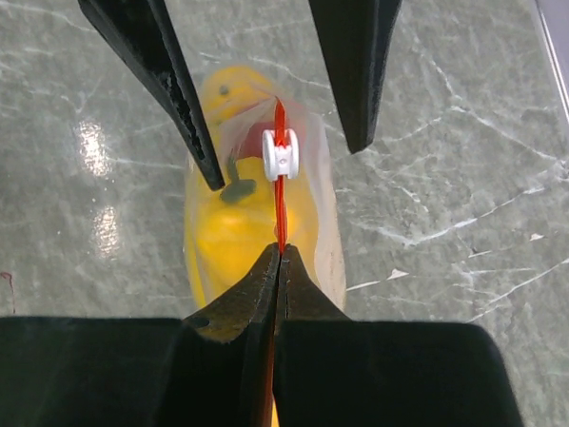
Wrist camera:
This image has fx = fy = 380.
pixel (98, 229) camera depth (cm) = 38
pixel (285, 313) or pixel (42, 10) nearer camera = pixel (285, 313)
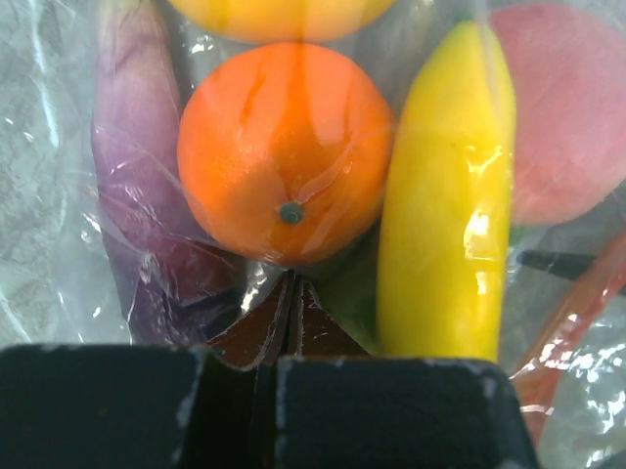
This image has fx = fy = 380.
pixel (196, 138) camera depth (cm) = 13
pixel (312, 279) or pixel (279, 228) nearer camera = pixel (279, 228)
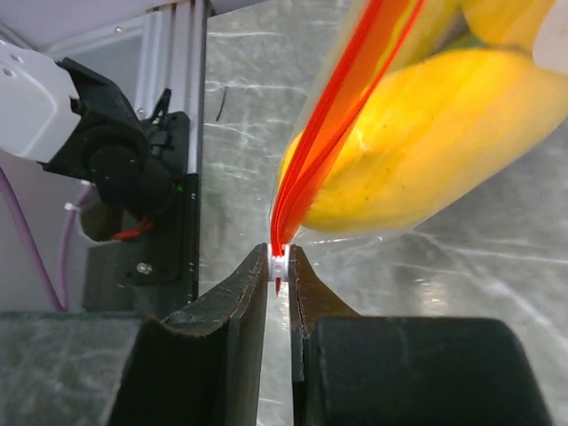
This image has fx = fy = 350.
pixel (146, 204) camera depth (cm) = 34
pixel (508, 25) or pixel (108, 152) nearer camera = pixel (508, 25)
